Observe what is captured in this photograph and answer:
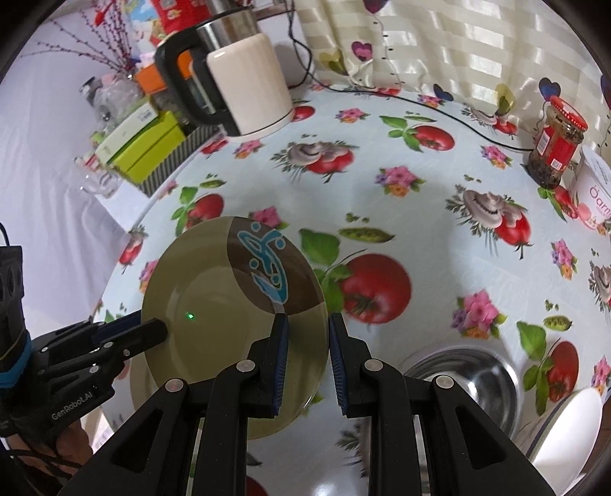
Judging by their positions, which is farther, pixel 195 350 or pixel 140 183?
pixel 140 183

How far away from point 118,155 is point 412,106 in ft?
1.844

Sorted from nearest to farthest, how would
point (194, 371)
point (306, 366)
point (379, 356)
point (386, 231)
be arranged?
point (306, 366)
point (194, 371)
point (379, 356)
point (386, 231)

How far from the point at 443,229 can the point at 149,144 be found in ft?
1.670

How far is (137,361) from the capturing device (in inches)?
7.58

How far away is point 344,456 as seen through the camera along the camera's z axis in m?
0.141

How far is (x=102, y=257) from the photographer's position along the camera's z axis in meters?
0.827

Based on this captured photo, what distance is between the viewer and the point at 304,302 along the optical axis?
4.75 inches

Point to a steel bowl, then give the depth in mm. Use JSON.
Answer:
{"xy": [463, 368], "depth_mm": 126}

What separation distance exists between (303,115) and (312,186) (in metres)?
0.194

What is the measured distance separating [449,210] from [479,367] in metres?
0.165

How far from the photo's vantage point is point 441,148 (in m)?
0.260

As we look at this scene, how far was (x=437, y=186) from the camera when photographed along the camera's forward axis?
0.234m

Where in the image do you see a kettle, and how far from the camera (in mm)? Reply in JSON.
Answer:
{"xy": [248, 84], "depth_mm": 275}

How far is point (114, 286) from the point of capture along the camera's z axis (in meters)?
0.299

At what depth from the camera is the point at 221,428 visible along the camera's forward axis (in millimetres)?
48

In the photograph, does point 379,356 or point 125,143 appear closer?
point 379,356

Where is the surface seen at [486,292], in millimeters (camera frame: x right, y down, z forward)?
(170, 31, 170)

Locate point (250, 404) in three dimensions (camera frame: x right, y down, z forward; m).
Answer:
(-0.017, 0.046, 0.063)
